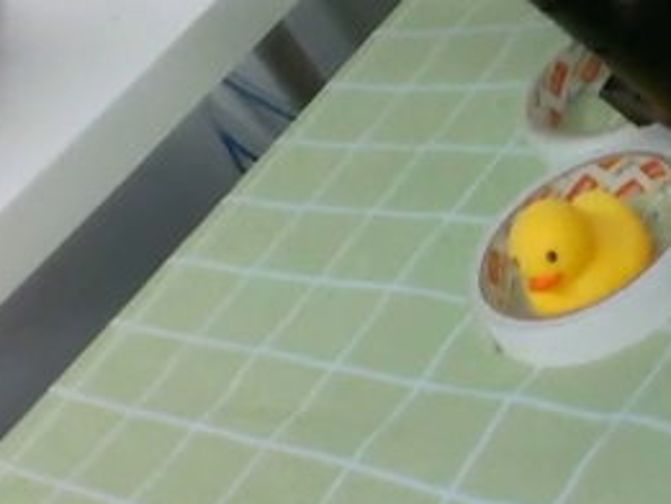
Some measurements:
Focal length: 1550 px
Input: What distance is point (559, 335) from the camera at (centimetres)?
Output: about 49.7 cm
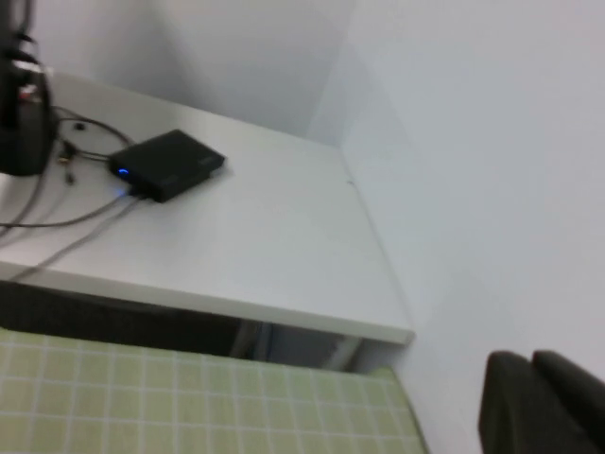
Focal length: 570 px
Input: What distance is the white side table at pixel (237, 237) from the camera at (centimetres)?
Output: about 97.4 cm
